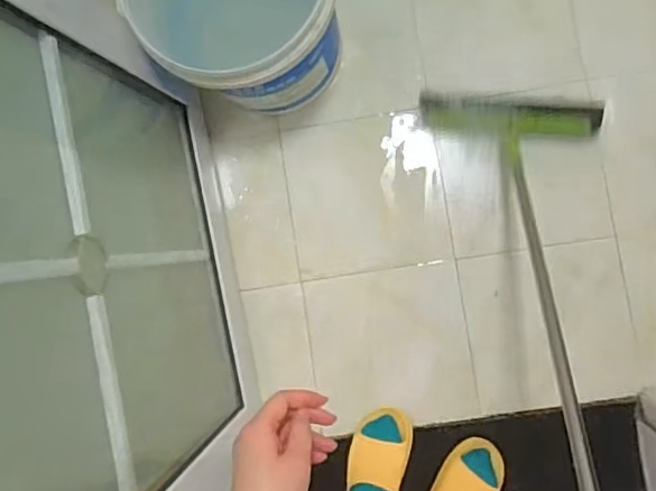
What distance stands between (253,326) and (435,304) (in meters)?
0.347

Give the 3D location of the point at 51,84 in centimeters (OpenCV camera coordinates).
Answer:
(-31.8, -18.6, 71.3)

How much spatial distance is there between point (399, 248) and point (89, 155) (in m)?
0.596

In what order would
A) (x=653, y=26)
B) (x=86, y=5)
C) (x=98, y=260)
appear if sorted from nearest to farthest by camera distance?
1. (x=98, y=260)
2. (x=86, y=5)
3. (x=653, y=26)

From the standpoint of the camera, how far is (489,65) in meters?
1.145

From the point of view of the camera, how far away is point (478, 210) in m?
1.149

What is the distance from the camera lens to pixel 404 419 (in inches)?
46.37

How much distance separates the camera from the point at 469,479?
1123mm

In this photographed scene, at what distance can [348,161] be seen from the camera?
119.5 centimetres

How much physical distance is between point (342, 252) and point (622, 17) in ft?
2.244

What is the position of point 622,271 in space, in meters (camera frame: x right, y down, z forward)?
(0.535, 0.047, 1.127)

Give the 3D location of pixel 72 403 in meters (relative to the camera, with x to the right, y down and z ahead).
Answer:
(-0.340, 0.208, 0.855)

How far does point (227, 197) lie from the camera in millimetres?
1215

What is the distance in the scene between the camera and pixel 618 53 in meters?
1.120

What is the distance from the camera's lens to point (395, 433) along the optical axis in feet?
3.840

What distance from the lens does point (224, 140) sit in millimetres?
1214

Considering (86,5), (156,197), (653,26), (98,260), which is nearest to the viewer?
(98,260)

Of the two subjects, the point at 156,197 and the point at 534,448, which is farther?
the point at 534,448

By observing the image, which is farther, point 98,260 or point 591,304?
point 591,304

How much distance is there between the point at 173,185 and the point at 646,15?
0.913 m

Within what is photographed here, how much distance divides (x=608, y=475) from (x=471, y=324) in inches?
14.13

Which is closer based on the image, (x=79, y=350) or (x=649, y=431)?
(x=79, y=350)

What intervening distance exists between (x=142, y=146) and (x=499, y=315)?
0.689 meters
